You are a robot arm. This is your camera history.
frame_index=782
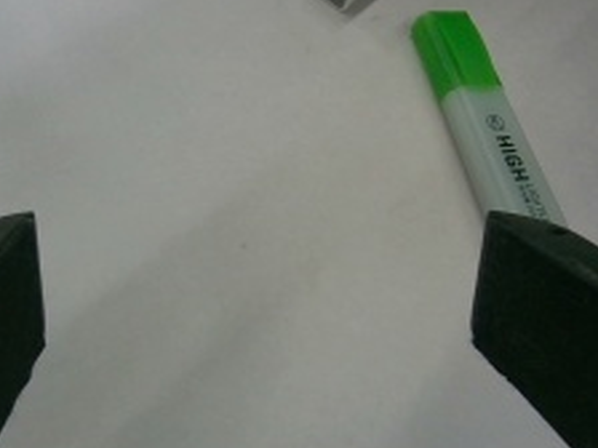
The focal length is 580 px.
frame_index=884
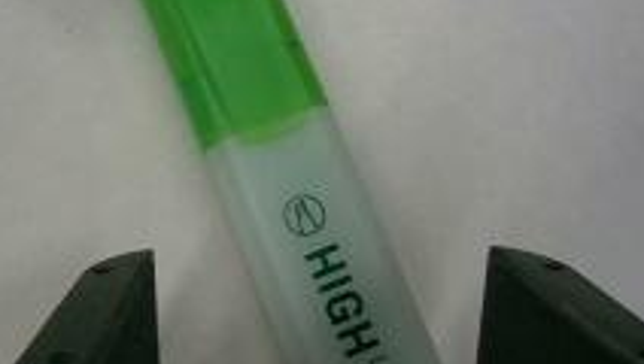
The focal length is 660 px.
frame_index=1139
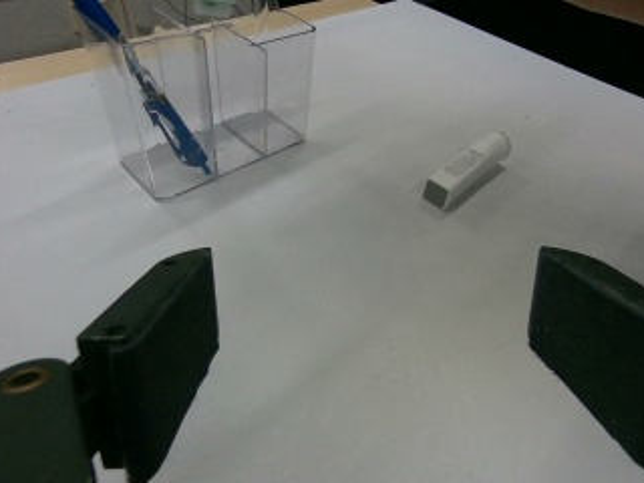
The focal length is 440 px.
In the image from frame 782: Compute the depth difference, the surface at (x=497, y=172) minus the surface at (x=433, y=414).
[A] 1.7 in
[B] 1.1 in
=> [B]
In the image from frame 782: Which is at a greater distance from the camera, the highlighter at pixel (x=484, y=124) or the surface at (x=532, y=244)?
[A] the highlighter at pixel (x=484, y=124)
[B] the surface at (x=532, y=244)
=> [A]
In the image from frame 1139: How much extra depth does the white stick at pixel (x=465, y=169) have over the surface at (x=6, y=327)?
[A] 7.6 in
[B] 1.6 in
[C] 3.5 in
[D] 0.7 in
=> [C]
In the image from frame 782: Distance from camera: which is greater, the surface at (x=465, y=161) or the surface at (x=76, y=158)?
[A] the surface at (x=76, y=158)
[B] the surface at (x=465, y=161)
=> [B]
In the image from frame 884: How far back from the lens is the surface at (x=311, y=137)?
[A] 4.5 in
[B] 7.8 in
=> [A]
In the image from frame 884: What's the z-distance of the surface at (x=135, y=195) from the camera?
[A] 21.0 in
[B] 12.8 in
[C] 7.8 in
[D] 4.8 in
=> [D]
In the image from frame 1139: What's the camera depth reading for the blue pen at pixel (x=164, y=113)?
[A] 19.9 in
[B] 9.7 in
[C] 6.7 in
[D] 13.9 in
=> [B]
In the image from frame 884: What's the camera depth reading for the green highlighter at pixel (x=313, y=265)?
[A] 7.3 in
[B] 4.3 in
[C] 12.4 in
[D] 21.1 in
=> [B]
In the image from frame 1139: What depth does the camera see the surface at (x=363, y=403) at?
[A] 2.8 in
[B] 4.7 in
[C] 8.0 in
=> [C]
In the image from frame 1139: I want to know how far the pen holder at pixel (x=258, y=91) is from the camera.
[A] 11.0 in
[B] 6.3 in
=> [A]
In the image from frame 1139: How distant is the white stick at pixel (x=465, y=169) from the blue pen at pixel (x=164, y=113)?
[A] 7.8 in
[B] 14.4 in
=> [A]
